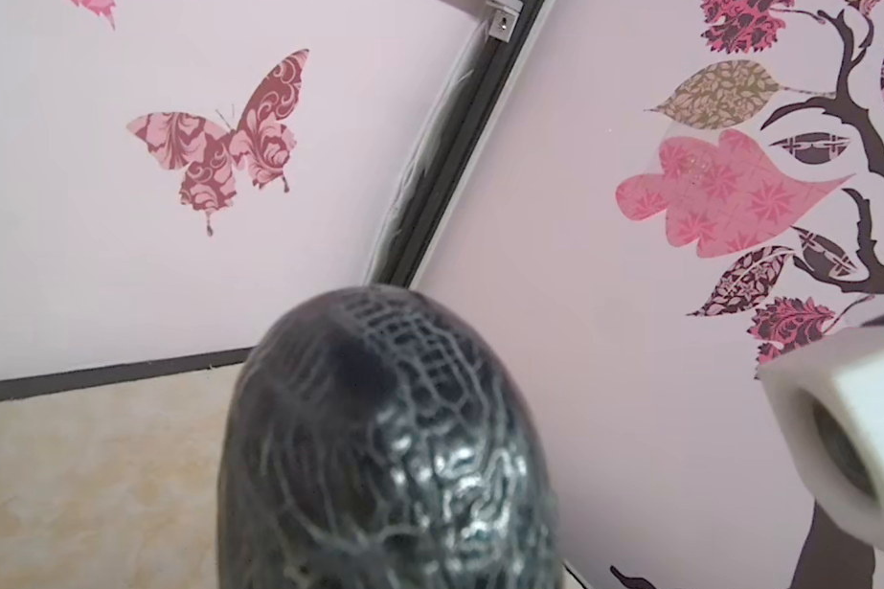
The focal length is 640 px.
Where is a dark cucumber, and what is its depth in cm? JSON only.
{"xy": [390, 526], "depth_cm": 6.1}
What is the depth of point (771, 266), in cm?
55.5
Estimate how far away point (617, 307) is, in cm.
64.2
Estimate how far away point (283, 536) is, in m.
0.064
